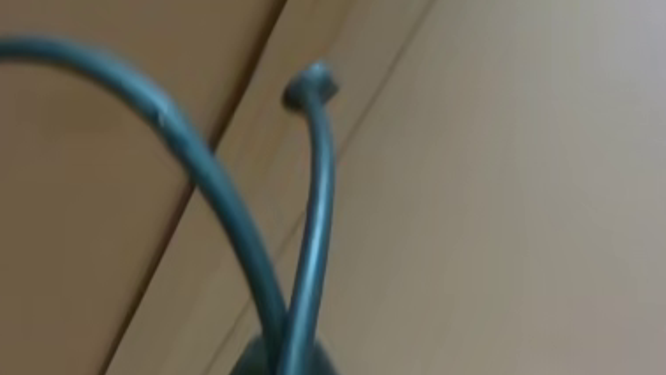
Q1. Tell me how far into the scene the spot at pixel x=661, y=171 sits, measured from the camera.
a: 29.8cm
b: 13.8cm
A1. a

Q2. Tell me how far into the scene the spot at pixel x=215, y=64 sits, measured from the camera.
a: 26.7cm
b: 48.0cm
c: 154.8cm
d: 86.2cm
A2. a

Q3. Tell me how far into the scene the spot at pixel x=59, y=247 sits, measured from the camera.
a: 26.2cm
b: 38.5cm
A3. a

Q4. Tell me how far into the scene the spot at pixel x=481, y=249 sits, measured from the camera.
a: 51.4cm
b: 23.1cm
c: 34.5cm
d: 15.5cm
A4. c

